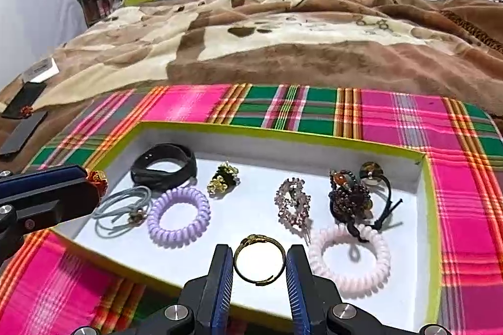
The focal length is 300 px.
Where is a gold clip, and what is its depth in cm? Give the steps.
Location: (223, 178)
Opposite edges: (217, 193), (233, 166)
Apparent size = √((233 − 217)² + (193 − 166)²) = 31 px
Actual size ≈ 2.7 cm
Distance = focal length × actual size / apparent size = 300 × 2.7 / 31 = 26.1 cm
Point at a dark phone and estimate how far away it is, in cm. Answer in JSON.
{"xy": [24, 134], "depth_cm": 52.3}
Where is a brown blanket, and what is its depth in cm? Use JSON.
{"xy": [308, 46], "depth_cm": 62.9}
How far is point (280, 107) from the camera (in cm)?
34.8
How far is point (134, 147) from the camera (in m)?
0.299
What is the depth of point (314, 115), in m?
0.328
